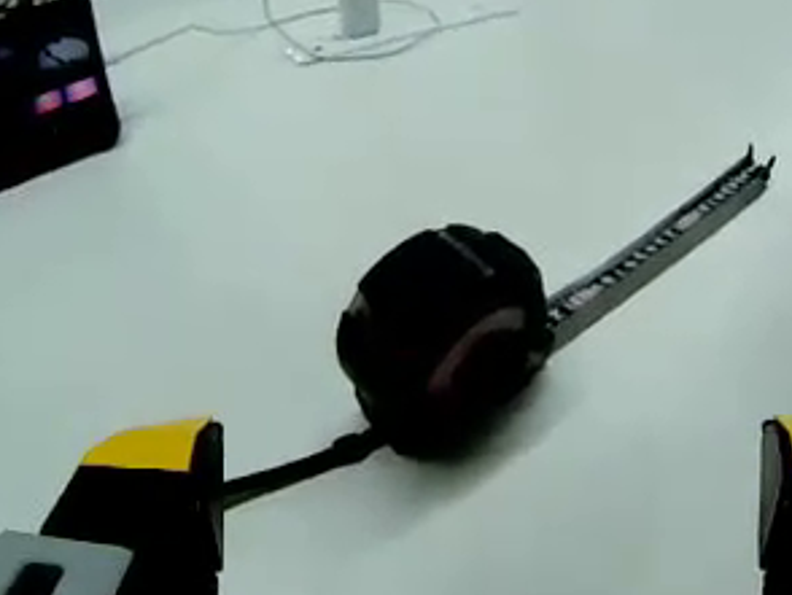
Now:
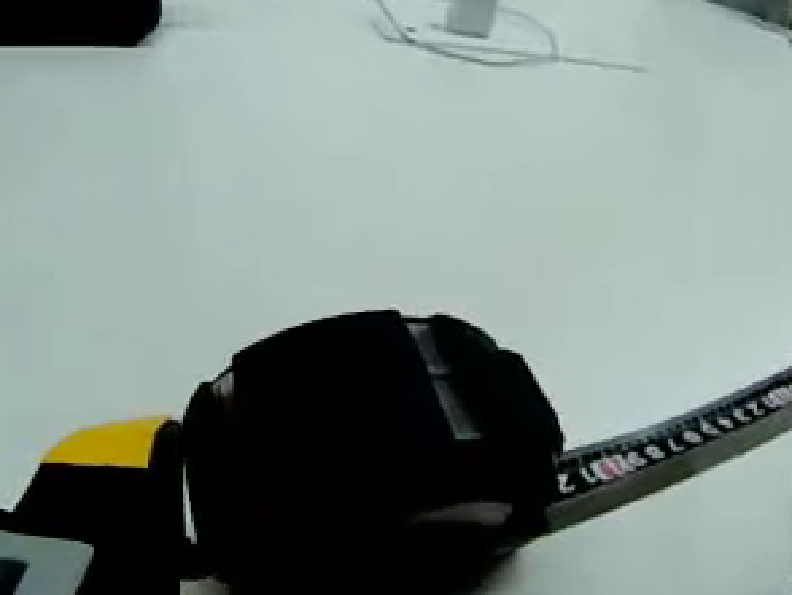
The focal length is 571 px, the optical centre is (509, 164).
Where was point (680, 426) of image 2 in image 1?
[620, 259]
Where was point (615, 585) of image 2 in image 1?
[613, 368]
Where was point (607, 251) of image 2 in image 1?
[530, 166]
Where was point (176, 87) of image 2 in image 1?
[166, 166]
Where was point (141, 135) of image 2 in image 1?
[164, 213]
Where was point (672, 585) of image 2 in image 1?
[650, 359]
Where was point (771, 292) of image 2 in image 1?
[663, 154]
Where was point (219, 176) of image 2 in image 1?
[240, 217]
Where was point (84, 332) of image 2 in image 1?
[212, 355]
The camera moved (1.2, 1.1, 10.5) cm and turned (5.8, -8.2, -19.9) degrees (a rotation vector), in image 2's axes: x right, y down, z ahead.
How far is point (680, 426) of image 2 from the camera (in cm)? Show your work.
In image 1: (620, 259)
Lens distortion: too large to triangulate
Depth by eye ≈ 19.9 cm
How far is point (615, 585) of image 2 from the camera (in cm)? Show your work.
In image 1: (613, 368)
Lens distortion: too large to triangulate
Depth by eye ≈ 14.3 cm
